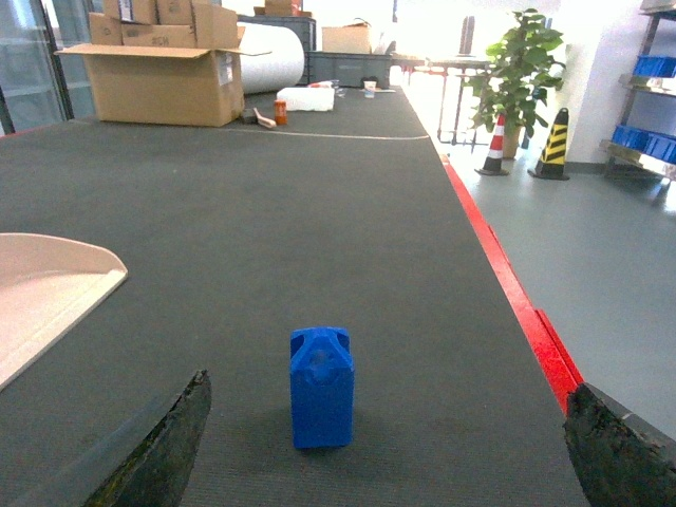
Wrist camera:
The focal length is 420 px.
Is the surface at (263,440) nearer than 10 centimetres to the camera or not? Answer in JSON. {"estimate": false}
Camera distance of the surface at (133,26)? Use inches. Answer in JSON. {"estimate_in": 55.1}
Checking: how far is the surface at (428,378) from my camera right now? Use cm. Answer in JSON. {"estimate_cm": 40.4}
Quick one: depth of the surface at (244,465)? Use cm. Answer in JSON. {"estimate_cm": 31.3}
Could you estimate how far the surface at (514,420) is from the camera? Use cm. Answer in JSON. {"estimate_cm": 36.0}
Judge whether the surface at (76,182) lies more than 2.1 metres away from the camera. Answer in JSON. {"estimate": false}
